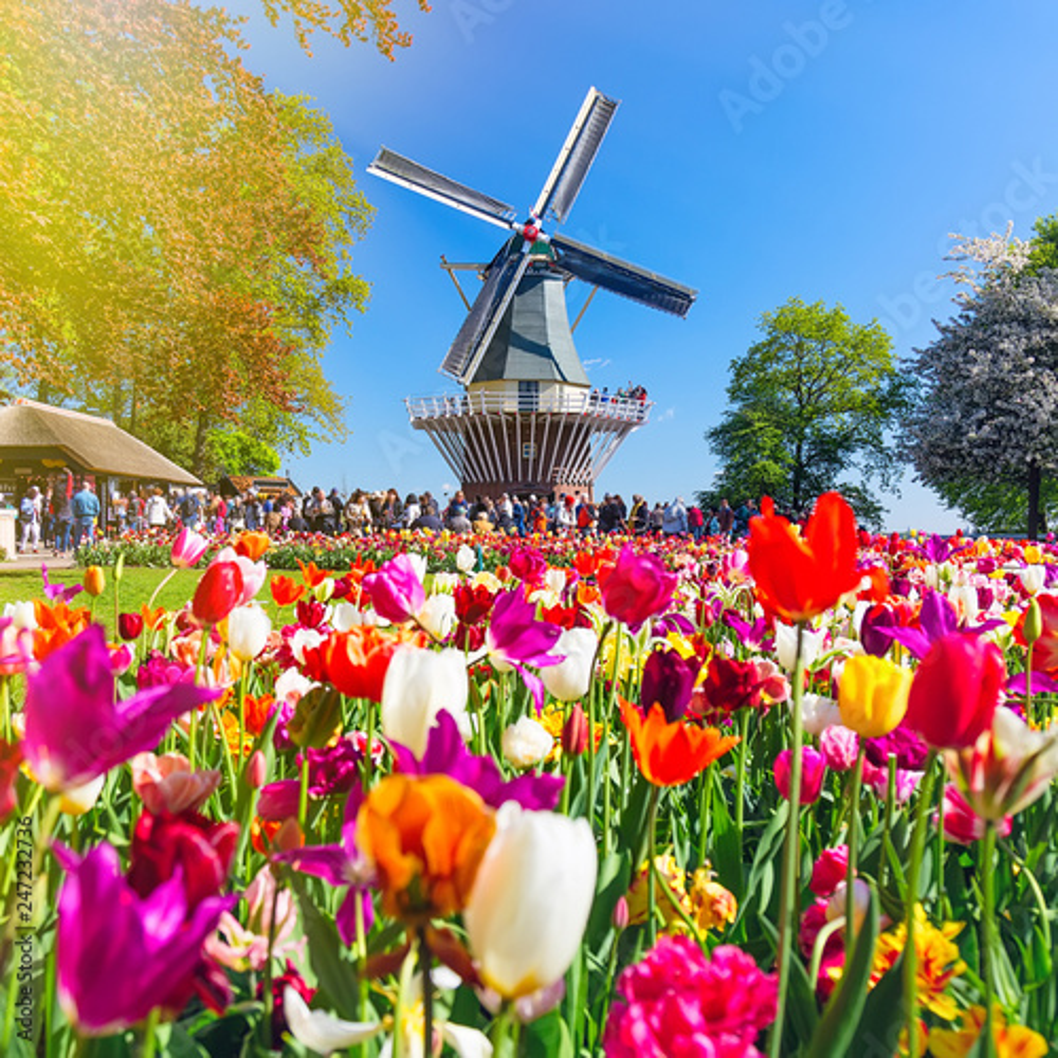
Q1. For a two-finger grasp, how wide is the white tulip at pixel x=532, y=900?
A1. About 0.046 m.

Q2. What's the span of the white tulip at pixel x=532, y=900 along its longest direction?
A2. About 0.076 m.

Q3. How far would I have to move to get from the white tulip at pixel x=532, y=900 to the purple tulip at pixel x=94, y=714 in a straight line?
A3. About 0.193 m.

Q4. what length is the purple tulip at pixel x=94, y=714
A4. About 0.080 m.

